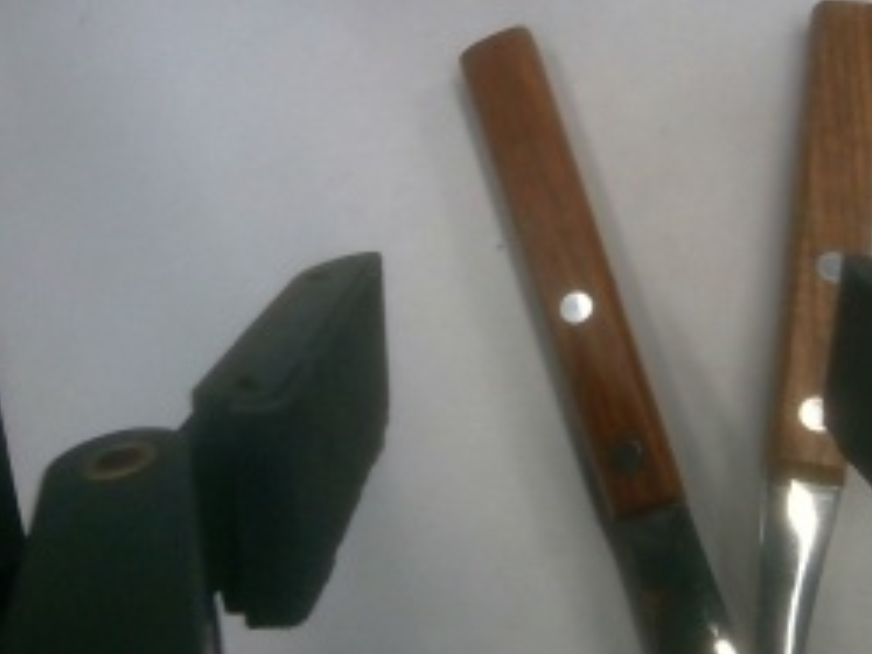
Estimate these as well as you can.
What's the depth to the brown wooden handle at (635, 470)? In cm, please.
About 12.6 cm.
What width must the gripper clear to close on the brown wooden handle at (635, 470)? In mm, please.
Something like 13 mm.
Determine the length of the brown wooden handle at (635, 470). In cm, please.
I'd guess 9.5 cm.
